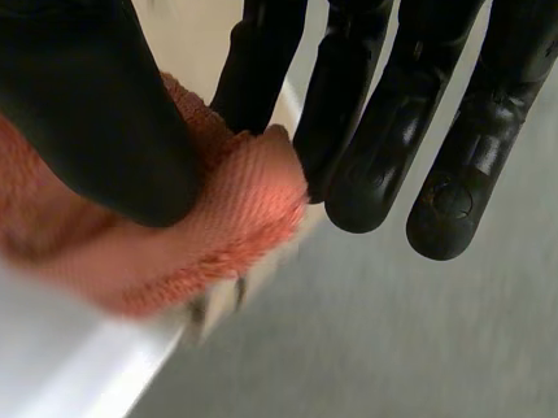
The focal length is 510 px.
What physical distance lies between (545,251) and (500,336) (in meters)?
0.151

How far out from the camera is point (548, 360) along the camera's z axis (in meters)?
0.729

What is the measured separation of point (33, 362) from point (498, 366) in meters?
0.717

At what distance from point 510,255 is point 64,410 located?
2.020 ft

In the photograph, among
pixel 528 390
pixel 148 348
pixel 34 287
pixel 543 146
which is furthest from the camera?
pixel 528 390

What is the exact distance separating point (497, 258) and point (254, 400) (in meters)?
0.502

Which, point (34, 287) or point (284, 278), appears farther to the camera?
point (284, 278)

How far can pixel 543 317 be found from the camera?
2.310 feet

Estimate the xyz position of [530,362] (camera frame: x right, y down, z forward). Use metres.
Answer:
(0.373, 0.228, 0.739)

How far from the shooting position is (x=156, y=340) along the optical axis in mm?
282

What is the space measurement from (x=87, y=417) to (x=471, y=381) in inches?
27.36

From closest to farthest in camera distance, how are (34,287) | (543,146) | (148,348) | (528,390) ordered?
(34,287)
(148,348)
(543,146)
(528,390)

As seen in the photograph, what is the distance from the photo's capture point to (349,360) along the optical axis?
0.825m

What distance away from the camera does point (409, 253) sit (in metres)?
0.721

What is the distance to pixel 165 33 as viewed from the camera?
278 mm

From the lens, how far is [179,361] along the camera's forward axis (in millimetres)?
934

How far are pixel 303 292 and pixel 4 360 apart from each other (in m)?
0.615

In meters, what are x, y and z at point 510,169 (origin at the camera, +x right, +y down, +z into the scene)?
(0.289, -0.049, 0.639)

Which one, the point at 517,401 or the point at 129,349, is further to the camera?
the point at 517,401

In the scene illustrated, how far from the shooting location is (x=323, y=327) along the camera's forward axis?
81.3 centimetres

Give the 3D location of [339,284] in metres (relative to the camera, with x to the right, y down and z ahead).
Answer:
(0.092, 0.116, 0.773)

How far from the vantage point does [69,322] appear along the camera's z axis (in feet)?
0.779
